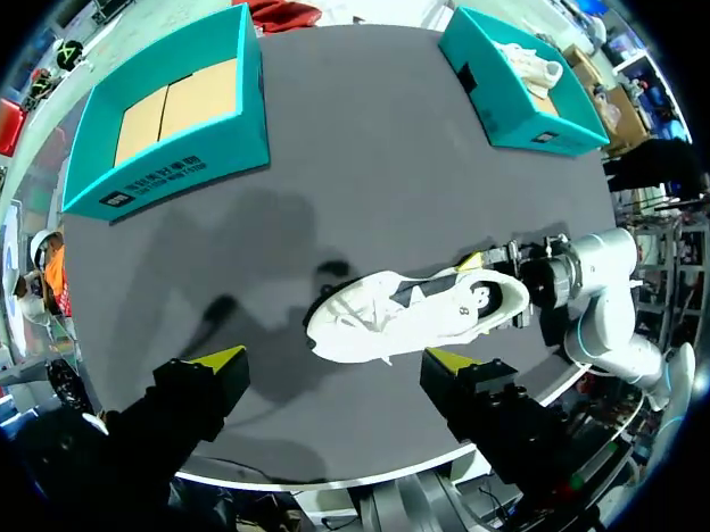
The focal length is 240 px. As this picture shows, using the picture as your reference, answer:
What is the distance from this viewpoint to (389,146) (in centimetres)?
34.5

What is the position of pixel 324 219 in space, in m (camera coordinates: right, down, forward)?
(-0.043, -0.065, 0.337)

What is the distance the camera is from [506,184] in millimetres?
370

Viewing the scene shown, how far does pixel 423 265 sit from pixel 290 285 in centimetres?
19.7

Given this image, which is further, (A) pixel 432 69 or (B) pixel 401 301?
(A) pixel 432 69

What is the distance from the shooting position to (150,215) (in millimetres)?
303

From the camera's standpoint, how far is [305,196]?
33.3 centimetres

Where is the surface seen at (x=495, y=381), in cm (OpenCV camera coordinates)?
(4.8, 3.9, 6.4)

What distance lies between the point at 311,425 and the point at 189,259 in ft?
1.116

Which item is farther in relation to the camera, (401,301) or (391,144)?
(391,144)

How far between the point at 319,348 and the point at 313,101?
14.98 inches

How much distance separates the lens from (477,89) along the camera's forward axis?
0.325 meters

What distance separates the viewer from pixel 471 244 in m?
0.362

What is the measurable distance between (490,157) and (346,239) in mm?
315

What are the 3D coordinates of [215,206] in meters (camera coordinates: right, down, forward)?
(-0.213, -0.092, 0.318)

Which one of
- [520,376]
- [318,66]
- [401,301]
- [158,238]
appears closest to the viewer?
[401,301]

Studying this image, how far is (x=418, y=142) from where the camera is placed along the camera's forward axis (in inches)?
13.77

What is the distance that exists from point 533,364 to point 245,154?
0.663 m

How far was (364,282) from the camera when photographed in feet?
1.033

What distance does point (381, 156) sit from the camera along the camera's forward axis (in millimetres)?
344

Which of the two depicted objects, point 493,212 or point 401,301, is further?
point 493,212

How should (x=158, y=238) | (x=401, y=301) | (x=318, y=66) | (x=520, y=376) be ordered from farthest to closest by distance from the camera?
(x=520, y=376) → (x=318, y=66) → (x=158, y=238) → (x=401, y=301)

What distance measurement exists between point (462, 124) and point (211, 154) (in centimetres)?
41.8
